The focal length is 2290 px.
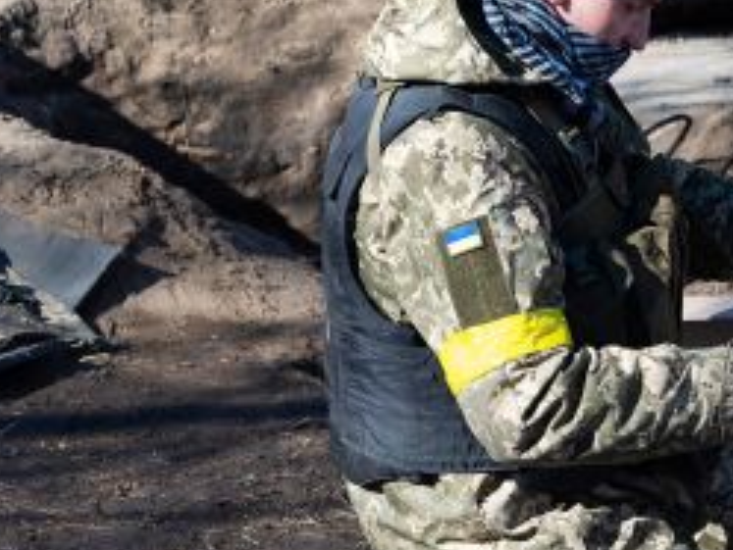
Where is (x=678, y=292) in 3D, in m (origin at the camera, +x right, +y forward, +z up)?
(0.54, 4.07, -0.03)

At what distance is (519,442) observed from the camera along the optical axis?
367cm

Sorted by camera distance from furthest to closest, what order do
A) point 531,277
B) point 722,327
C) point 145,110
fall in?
point 145,110 > point 722,327 > point 531,277

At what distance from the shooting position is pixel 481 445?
12.6 ft

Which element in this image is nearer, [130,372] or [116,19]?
[130,372]

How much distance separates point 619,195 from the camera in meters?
4.08

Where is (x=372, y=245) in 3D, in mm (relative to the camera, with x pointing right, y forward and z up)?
(9, 3833, 49)

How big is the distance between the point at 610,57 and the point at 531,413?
2.19ft

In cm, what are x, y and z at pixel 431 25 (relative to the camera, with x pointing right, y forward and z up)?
(11, 382, 42)

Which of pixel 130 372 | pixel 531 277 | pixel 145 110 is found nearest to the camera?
pixel 531 277

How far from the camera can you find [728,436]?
372cm

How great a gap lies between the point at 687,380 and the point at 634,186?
22.1 inches

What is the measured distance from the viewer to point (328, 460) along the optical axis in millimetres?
5710

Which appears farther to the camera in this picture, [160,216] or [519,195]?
[160,216]

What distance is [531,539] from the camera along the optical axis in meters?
3.91

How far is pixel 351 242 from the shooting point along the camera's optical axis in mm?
3891

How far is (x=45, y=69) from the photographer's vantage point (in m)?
10.2

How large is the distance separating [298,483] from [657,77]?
6.05 m

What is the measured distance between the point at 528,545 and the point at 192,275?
3.22 m

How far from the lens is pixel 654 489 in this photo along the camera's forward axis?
401 cm

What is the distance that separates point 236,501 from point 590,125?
1759 mm

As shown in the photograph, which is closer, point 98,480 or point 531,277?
point 531,277

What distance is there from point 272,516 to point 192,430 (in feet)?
1.99
